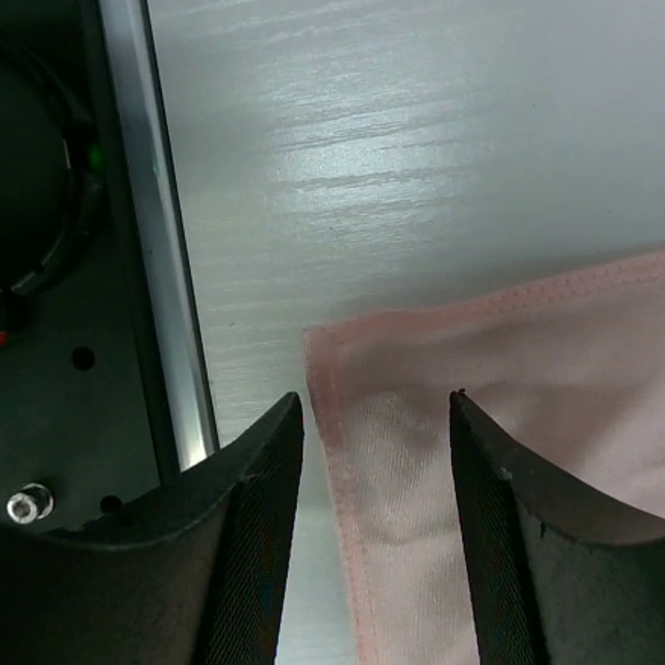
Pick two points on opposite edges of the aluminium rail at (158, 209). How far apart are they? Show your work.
Physical size ≈ 1.2 cm
Opposite edges: (133, 213), (178, 206)
Size in pixels = √((178 − 133)² + (213 − 206)²) = 46 px
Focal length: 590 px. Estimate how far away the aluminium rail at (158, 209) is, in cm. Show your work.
Distance from the camera = focal length × physical size / size in pixels = 590 × 1.2 / 46 = 15.4 cm
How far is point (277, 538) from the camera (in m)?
0.112
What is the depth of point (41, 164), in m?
0.120
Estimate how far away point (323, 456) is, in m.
0.163
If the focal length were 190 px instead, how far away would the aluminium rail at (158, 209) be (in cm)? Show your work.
Distance from the camera = focal length × physical size / size in pixels = 190 × 1.2 / 46 = 5.0 cm
